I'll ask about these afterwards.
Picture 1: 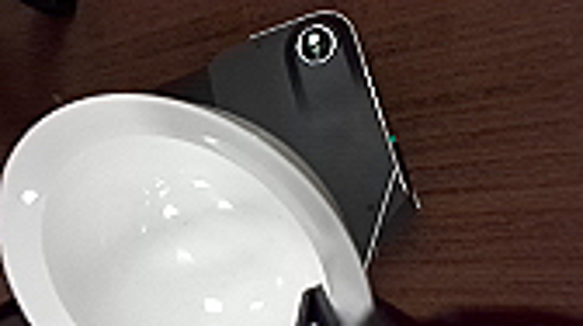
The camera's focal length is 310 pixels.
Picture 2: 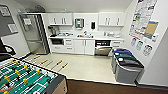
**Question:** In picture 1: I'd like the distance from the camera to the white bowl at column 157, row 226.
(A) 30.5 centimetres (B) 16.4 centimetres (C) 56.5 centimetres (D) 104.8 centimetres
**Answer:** B

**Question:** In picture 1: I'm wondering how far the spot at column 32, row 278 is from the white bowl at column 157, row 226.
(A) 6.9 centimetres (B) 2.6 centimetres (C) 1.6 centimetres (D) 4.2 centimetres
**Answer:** A

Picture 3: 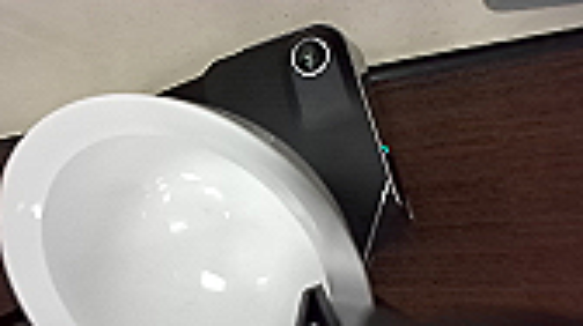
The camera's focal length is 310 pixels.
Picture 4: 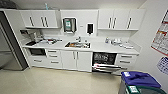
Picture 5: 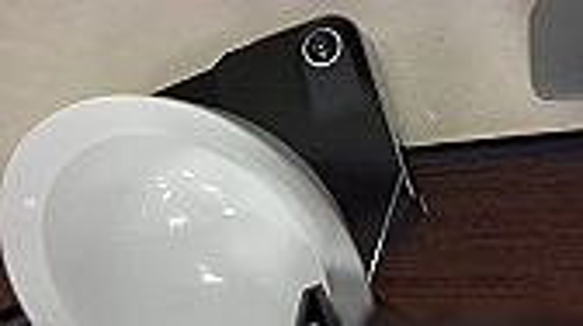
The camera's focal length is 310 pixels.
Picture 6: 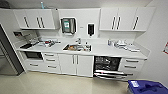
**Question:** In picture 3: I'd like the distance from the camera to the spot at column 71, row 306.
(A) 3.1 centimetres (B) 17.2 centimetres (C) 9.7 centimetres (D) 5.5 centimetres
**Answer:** B

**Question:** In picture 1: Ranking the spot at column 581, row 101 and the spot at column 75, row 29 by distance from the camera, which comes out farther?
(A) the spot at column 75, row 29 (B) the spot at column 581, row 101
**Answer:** A

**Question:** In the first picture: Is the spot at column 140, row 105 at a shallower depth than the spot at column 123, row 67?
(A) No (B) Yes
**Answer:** B

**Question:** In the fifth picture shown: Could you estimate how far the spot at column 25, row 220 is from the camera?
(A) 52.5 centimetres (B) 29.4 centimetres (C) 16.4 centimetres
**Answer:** C

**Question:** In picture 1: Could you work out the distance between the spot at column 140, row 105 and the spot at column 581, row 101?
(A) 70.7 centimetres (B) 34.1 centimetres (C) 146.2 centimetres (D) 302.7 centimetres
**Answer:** A

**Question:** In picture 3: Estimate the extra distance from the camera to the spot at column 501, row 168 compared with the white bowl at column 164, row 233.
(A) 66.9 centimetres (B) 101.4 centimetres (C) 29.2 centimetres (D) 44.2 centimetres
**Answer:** D

